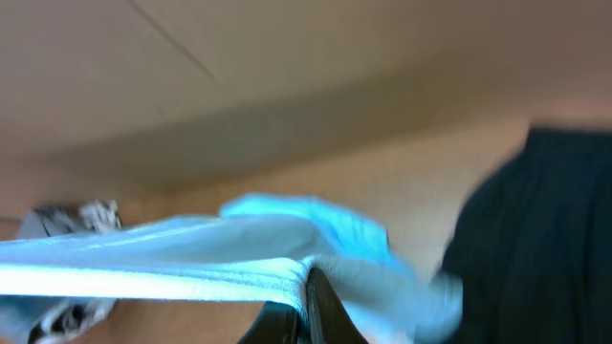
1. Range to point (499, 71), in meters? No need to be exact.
0.37 meters
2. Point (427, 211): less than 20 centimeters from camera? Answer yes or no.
no
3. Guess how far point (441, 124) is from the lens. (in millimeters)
476 millimeters
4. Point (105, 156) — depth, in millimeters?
506 millimeters
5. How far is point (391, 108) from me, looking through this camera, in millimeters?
431 millimeters
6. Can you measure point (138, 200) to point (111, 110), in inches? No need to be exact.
15 inches
